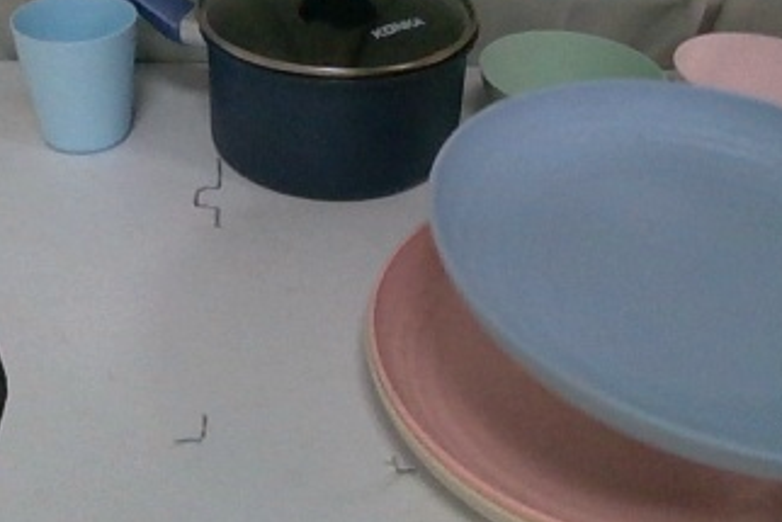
the blue plate seen at <727, 251> left/right of gripper: right
the blue plate seen at <727, 251> distance along gripper axis: 25.6cm
